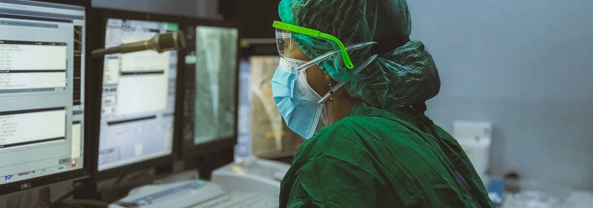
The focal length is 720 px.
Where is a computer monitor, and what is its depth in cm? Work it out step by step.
Pixel: (135, 96)
Endpoints: (133, 170), (139, 13)
Size in pixels = √((139 - 133)² + (170 - 13)²) = 157 px
Physical size ≈ 32.5 cm
Depth = focal length · physical size / size in pixels = 720 · 32.5 / 157 = 149.0 cm
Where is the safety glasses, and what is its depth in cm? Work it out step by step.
Pixel: (289, 45)
Endpoints: (276, 31), (349, 56)
Size in pixels = √((349 - 276)² + (56 - 31)²) = 77 px
Physical size ≈ 12.9 cm
Depth = focal length · physical size / size in pixels = 720 · 12.9 / 77 = 120.6 cm
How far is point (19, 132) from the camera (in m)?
1.228
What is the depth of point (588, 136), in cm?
184.1
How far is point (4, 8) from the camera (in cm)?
118.9
